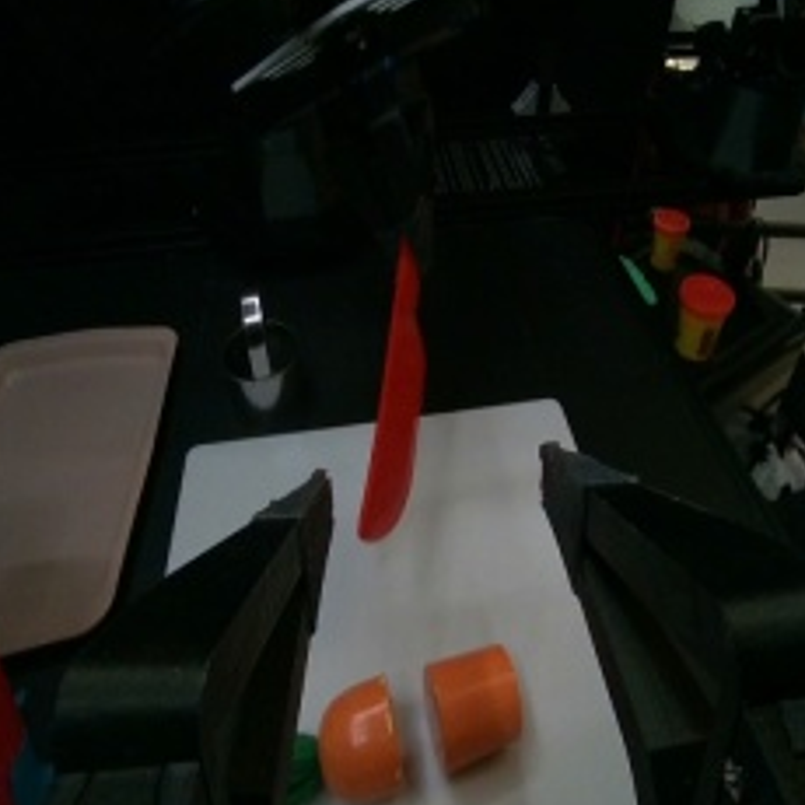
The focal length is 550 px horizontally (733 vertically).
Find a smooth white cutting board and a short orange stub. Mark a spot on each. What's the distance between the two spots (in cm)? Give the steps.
Smooth white cutting board: at (470, 558), depth ≈ 33.2 cm
Short orange stub: at (474, 701), depth ≈ 24.5 cm
Difference in the image plane ≈ 3.0 cm
Depth difference = 33.2 - 24.5 = 8.7 cm
Straight-line distance = √(difference in the image plane² + depth difference²) = √(3.0² + 8.7²) = 9.2 cm
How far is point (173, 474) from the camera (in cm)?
37.0
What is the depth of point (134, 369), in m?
0.429
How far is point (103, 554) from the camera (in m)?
0.330
